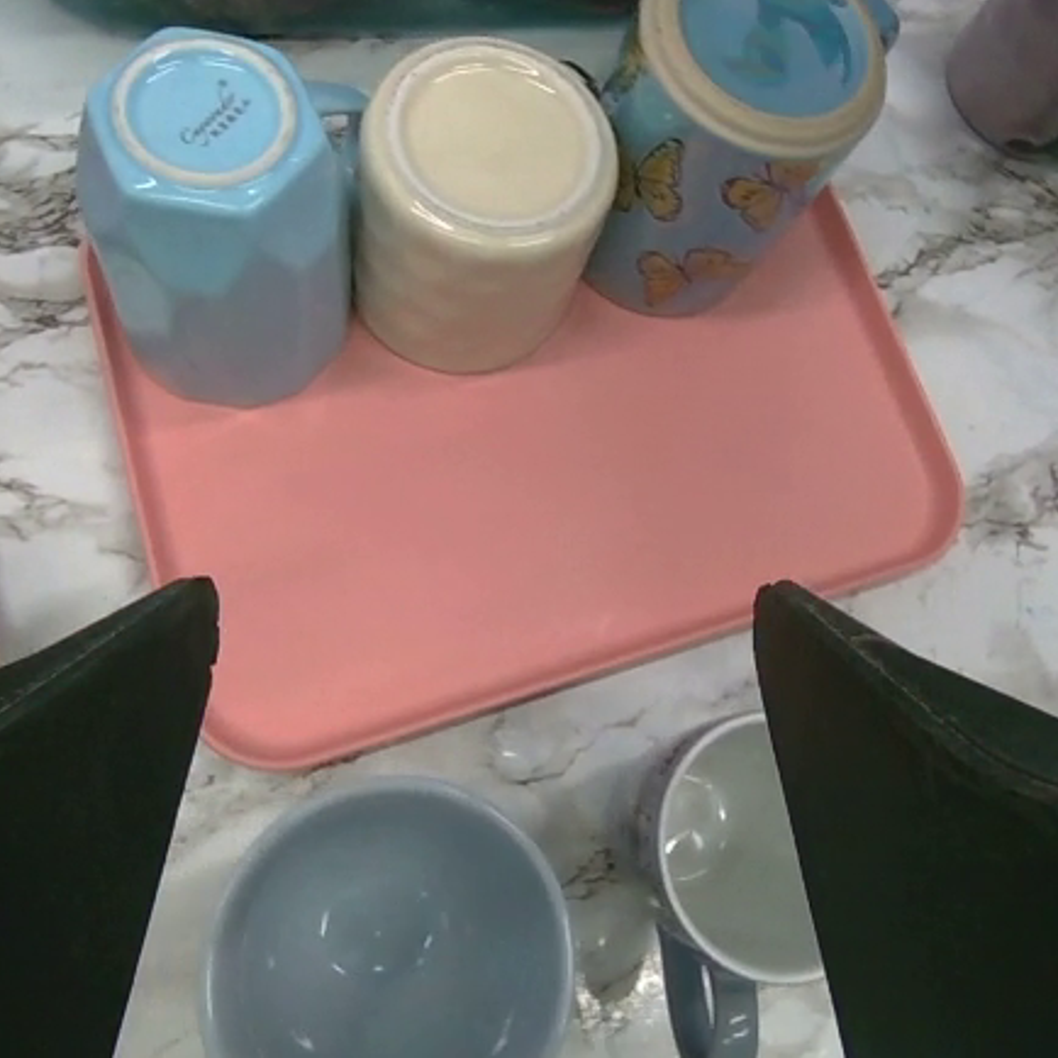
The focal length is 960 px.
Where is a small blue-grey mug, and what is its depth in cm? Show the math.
Location: (747, 84)
Edge pixels: (604, 82), (828, 180)
Apparent size = √((828 − 604)² + (180 − 82)²) = 244 px
Actual size ≈ 8.0 cm
Distance from the camera = focal length × actual size ÷ apparent size = 960 × 8.0 ÷ 244 = 31.5 cm
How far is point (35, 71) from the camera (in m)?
0.37
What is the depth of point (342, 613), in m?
0.33
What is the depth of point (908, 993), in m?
0.09
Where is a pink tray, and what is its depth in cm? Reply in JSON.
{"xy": [432, 552], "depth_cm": 34.4}
